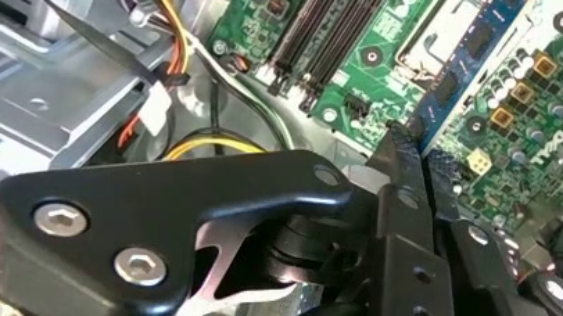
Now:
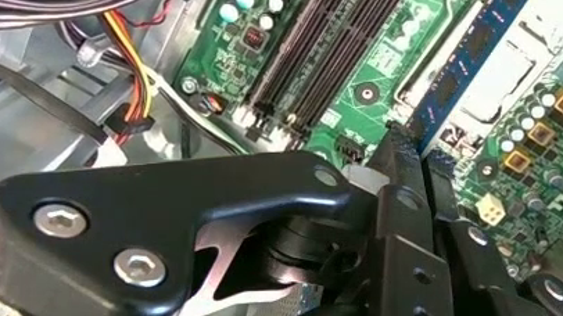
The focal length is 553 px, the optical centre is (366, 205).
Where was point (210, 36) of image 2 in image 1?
[238, 5]
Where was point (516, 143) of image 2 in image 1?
[501, 101]
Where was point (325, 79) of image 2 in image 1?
[336, 42]
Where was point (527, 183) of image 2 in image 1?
[512, 139]
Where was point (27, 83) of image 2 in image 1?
[94, 33]
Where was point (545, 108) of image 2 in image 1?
[526, 70]
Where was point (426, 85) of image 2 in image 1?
[422, 49]
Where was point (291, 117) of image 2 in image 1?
[307, 76]
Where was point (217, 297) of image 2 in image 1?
on the gripper
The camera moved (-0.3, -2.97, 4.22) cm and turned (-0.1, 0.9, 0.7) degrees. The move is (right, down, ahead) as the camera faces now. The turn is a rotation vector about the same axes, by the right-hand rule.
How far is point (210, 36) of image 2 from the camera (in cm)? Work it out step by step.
In image 1: (238, 5)
Lens distortion: small
With the camera's turn undone = (238, 5) rotated by (0.1, -0.9, -0.7) degrees = (226, 5)
Parallax in y = 5 - 36 = -31 px
Pixels from centre = 5 - 205 = -200 px
Depth = (focal length * move down - pixels from centre * move ahead) / parallax = (553 * (-2.97) - (-200) * 4.22) / (-31) = (-1642.41 - (-844)) / (-31) = -798.41 / (-31) = 25.8 cm
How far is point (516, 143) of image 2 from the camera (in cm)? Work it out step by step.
In image 1: (501, 101)
Lens distortion: small
With the camera's turn undone = (501, 101) rotated by (0.1, -0.9, -0.7) degrees = (491, 99)
Parallax in y = 99 - 143 = -44 px
Pixels from centre = 99 - 205 = -106 px
Depth = (focal length * move down - pixels from centre * move ahead) / parallax = (553 * (-2.97) - (-106) * 4.22) / (-44) = (-1642.41 - (-447.32)) / (-44) = -1195.09 / (-44) = 27.2 cm
